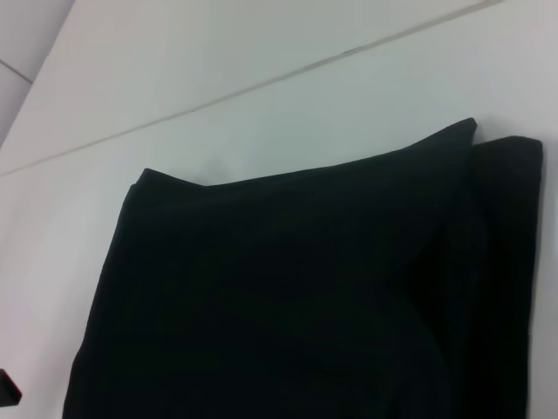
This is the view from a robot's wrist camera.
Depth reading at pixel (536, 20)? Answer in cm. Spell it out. Twenty-eight centimetres
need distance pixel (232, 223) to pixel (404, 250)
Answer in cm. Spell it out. Twelve centimetres
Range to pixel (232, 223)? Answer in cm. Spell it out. Thirty-three centimetres
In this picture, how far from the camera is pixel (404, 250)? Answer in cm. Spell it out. Twenty-five centimetres
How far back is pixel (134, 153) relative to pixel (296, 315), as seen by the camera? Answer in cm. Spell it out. Twenty-two centimetres
